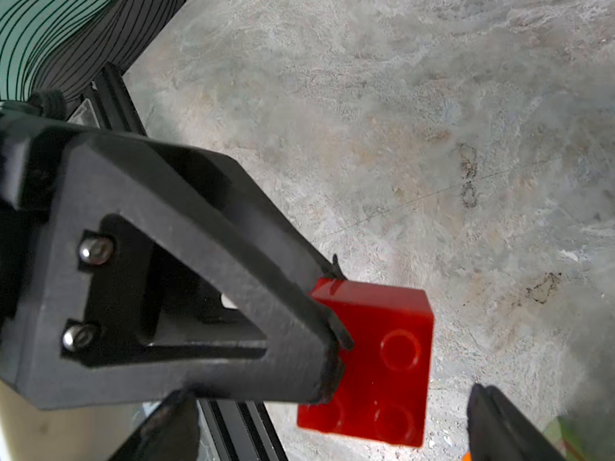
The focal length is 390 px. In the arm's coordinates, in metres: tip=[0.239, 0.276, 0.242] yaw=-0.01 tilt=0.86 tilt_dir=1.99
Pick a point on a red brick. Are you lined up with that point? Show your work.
Red brick: at (384, 365)
Going straight down, the gripper lands at: (327, 408)
Error right in the image ≈ 0.013 m
Error up in the image ≈ 0.009 m
Image right, in the arm's axes = (cos(yaw), sin(yaw)) = (cos(-0.01), sin(-0.01)) = (1.000, -0.010)
Image up, in the arm's axes = (-sin(yaw), cos(yaw)) = (0.010, 1.000)
Move = error right · image right + error up · image up = 0.013 · (1.000, -0.010) + 0.009 · (0.010, 1.000) = (0.013, 0.009) m
Goal = tip + move = (0.239, 0.276) + (0.013, 0.009) = (0.252, 0.285) m
Distance to move = √(0.013² + 0.009²) = 0.016 m
Lined up (within 0.02 m)? 0.016 < 0.02, so yes
